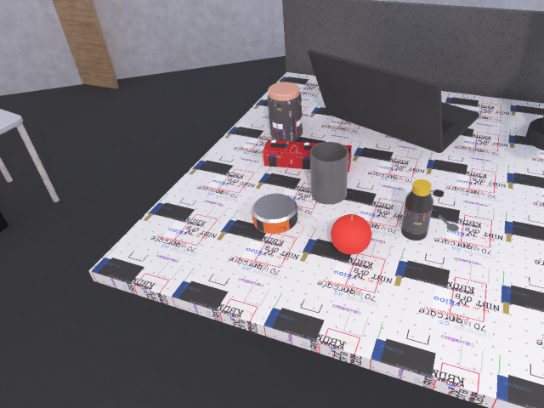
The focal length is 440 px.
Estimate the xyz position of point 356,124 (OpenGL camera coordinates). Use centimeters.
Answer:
(21.5, 20.1, -110.7)

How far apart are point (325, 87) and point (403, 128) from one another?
21.6 centimetres

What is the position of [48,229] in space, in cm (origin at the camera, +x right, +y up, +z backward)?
(-102.9, -11.9, -212.0)

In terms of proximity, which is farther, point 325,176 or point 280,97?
point 280,97

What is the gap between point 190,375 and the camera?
1476 millimetres

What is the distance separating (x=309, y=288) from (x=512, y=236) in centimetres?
37.8

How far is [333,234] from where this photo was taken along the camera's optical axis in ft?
2.42

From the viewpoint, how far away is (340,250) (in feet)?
2.43

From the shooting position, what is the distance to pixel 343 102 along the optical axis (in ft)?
3.50

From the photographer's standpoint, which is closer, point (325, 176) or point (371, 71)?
point (325, 176)

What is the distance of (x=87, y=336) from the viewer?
163.5 cm

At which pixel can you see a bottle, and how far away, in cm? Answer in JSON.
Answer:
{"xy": [417, 211], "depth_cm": 73.1}

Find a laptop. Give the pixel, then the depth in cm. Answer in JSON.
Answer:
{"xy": [389, 102], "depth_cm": 95.1}

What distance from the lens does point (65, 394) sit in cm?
146.5

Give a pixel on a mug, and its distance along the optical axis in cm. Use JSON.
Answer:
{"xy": [329, 172], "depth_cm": 82.2}

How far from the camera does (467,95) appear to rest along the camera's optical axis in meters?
1.19

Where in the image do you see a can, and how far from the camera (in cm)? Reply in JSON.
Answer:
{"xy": [274, 213], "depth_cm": 80.6}

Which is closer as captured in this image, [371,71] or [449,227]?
[449,227]

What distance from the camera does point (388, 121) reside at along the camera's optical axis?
1.01m

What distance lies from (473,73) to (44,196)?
2077 mm

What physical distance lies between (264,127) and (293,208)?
376 mm
